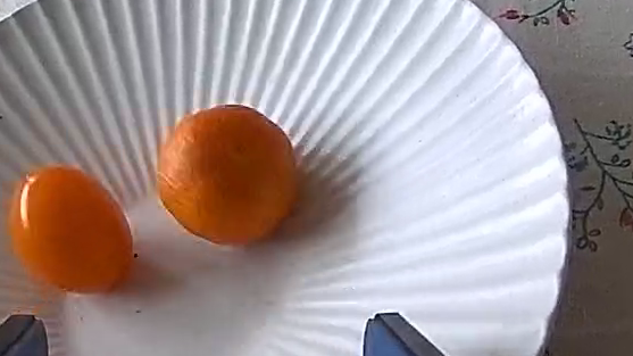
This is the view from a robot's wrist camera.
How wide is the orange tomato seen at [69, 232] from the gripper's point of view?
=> 33 mm
